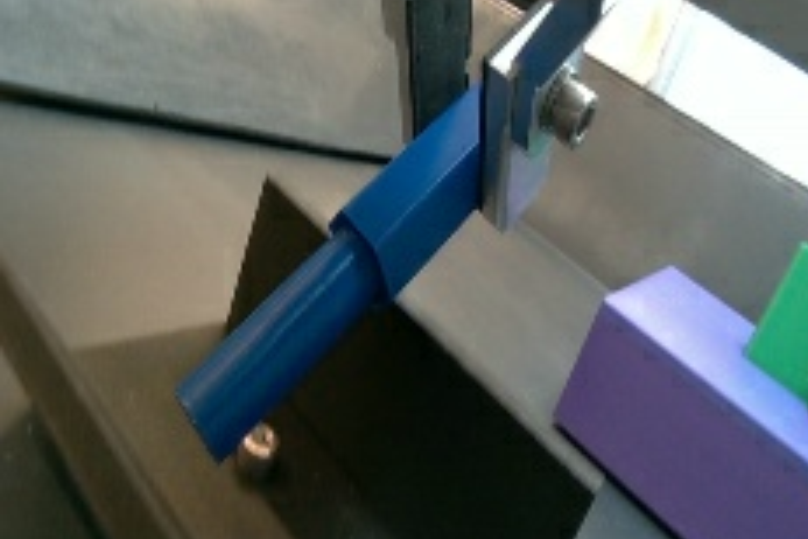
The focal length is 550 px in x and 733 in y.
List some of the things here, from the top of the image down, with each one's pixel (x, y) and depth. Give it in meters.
silver bolt: [568, 106]; 0.119 m
silver bolt: [253, 460]; 0.138 m

